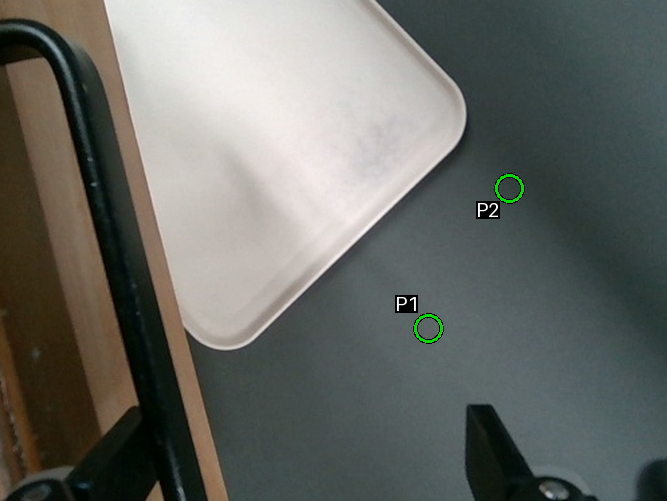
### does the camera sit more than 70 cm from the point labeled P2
no

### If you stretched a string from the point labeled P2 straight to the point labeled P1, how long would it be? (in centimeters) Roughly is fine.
12 cm

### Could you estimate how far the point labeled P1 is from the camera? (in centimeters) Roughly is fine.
40 cm

